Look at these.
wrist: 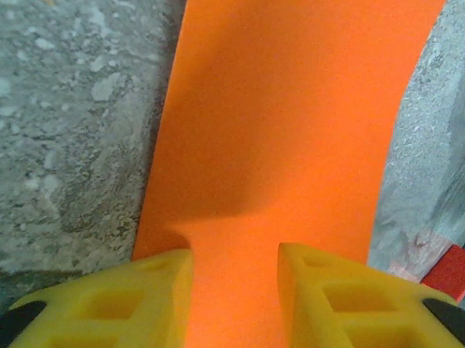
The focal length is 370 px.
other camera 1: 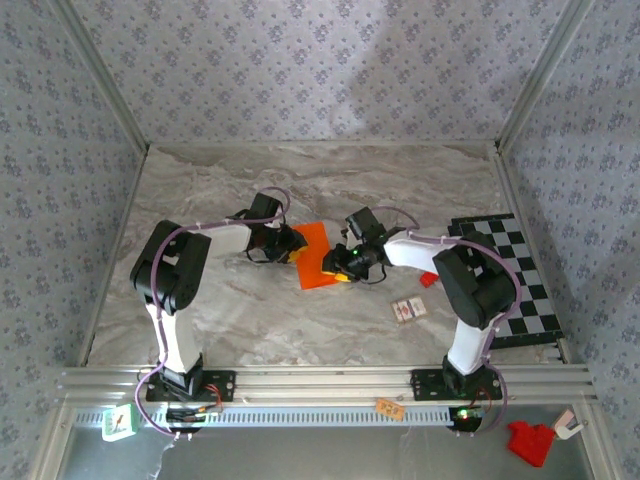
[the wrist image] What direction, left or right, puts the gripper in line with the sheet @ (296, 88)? right
